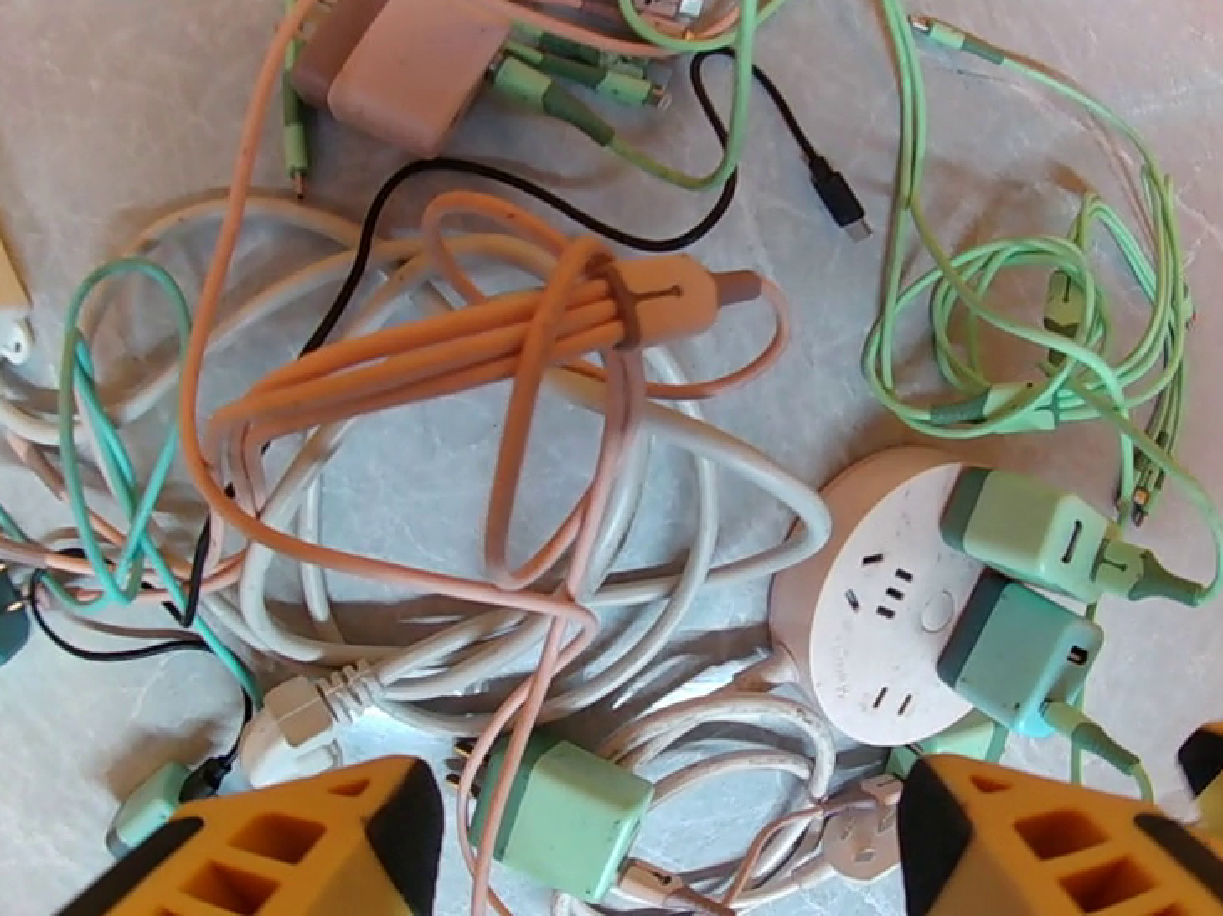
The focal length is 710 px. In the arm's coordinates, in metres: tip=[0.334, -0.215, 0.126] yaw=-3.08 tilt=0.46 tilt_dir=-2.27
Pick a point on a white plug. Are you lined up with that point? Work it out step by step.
White plug: pixel (856, 841)
Where the gripper would land: (534, 545)
Offset right in the image ≈ 0.109 m
Offset up in the image ≈ -0.125 m
Image right, in the arm's axes = (cos(yaw), sin(yaw)) = (cos(-3.08), sin(-3.08)) = (-0.998, -0.062)
Image up, in the arm's axes = (-sin(yaw), cos(yaw)) = (0.062, -0.998)
Move = offset right × image right + offset up × image up = 0.109 × (-0.998, -0.062) + (-0.125) × (0.062, -0.998) = (-0.117, 0.118) m
Goal = tip + move = (0.334, -0.215) + (-0.117, 0.118) = (0.217, -0.097) m
Distance to move = √((-0.117)² + 0.118²) = 0.166 m
Lined up (within 0.02 m)? 0.166 ≥ 0.02, so no
